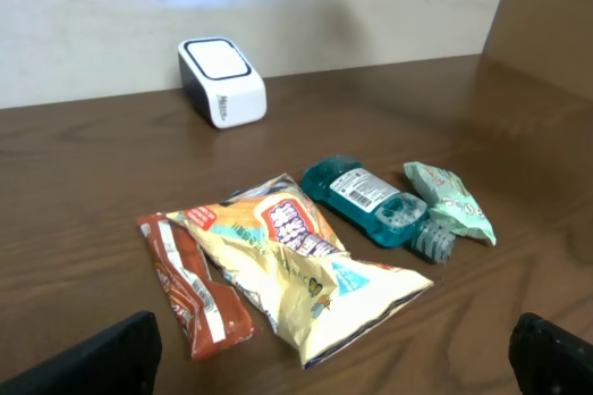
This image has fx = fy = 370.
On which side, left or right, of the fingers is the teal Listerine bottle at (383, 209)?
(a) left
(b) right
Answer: b
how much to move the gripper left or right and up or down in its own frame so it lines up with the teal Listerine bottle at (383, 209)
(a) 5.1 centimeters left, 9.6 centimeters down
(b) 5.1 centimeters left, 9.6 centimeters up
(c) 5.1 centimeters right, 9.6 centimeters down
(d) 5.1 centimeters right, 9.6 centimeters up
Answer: c
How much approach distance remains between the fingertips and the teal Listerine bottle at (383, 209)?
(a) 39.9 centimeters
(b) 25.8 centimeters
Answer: b
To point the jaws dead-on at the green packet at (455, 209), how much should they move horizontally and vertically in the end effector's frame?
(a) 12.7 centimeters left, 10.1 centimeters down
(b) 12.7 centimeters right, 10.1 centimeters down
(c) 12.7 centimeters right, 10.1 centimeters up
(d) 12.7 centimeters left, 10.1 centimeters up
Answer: b
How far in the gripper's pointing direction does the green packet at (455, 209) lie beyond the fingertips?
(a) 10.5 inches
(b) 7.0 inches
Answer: a
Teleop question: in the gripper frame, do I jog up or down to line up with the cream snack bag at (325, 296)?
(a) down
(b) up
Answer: a
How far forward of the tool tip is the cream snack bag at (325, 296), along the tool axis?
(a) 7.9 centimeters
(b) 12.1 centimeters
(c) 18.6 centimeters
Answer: b
